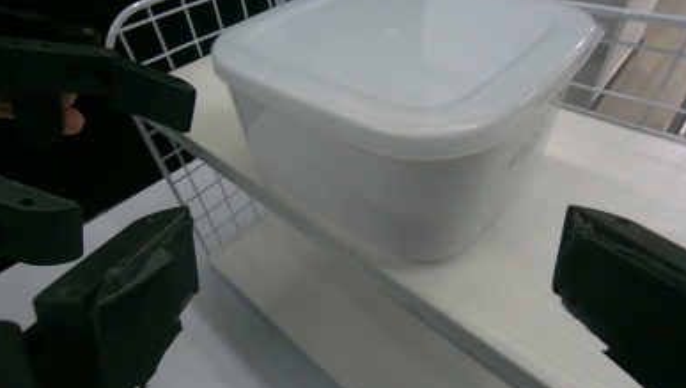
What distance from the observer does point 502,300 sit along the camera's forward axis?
0.435 feet

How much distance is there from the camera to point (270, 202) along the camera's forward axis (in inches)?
7.37

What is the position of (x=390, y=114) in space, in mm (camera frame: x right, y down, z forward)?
(13, -22, 109)

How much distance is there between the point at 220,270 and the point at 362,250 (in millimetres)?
274

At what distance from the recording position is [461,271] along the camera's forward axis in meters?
0.14

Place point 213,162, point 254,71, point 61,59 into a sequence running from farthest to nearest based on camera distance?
point 213,162 > point 61,59 > point 254,71

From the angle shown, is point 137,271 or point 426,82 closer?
point 137,271

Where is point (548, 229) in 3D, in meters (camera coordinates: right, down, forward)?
(0.082, 0.014, 0.153)

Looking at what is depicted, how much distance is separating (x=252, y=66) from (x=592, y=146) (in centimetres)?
16.4

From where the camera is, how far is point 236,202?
47.7cm

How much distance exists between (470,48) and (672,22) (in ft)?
0.35

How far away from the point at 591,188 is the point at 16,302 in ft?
1.69

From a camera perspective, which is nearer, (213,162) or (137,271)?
(137,271)

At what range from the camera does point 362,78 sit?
128 mm

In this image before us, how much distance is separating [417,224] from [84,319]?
97mm

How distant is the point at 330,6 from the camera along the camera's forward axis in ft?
0.59

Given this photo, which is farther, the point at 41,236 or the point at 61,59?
the point at 61,59

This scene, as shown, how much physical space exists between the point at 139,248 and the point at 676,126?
5.675 ft

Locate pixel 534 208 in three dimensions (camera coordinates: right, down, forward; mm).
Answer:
(81, 6, 162)

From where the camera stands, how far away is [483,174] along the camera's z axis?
0.12m

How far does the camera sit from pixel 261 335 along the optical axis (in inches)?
13.65

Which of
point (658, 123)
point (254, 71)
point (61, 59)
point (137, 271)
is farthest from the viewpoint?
point (658, 123)

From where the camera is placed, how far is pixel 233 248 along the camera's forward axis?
15.99 inches
